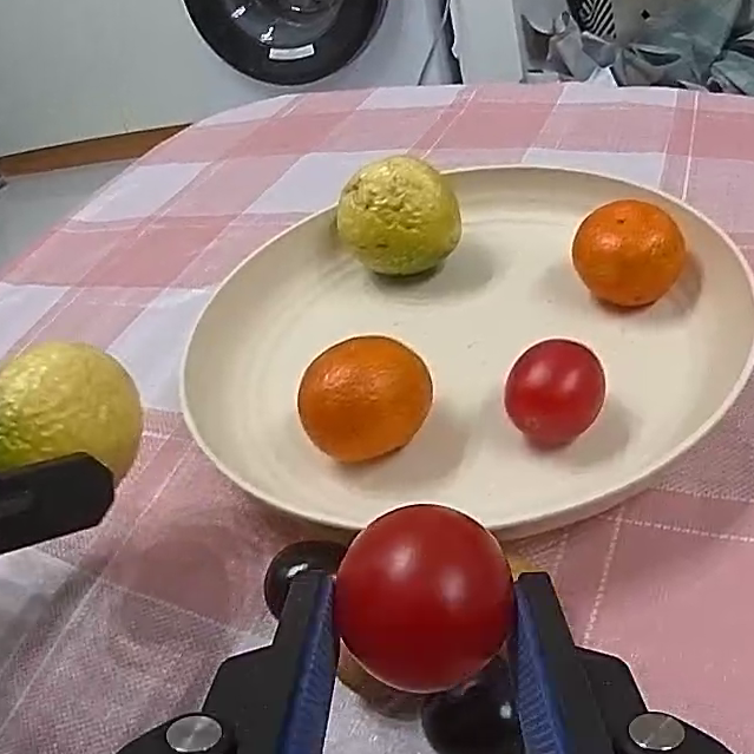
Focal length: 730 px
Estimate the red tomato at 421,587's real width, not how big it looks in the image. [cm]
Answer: That'd be about 2.9 centimetres.
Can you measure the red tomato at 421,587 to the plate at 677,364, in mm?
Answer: My estimate is 154 millimetres.
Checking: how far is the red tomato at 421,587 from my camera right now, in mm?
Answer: The depth is 107 millimetres.
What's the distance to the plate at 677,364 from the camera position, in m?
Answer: About 0.228 metres.
